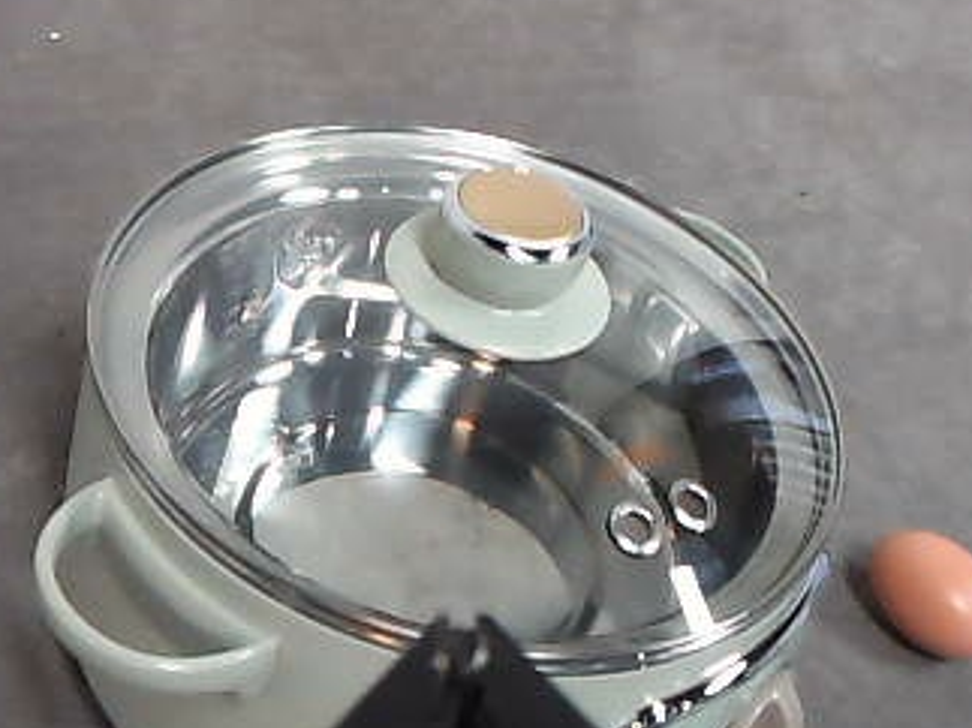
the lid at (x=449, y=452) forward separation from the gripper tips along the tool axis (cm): 39
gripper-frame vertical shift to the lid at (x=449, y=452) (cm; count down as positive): 14
